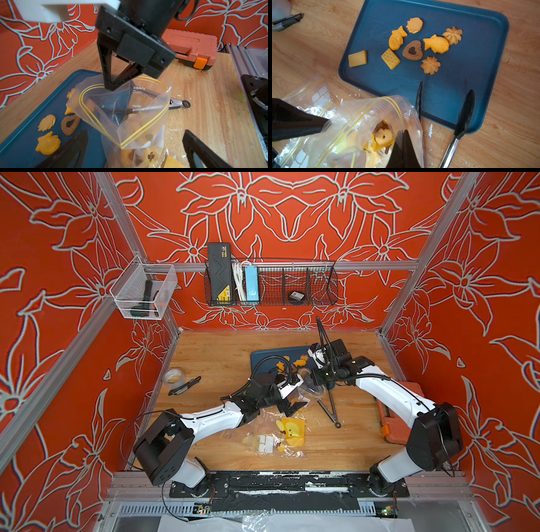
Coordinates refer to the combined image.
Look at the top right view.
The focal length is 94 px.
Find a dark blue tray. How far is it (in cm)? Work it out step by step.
Location: (460, 76)
Edge pixels: (351, 33), (496, 77)
Span in the image = √((496 − 351)² + (77 − 33)²) = 152 px
Actual span ≈ 39.0 cm
Distance from the camera = focal length × actual span / span in the image = 94 × 39.0 / 152 = 24.1 cm
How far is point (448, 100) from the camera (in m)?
0.221
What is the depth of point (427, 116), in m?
0.225
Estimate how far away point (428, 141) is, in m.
0.221
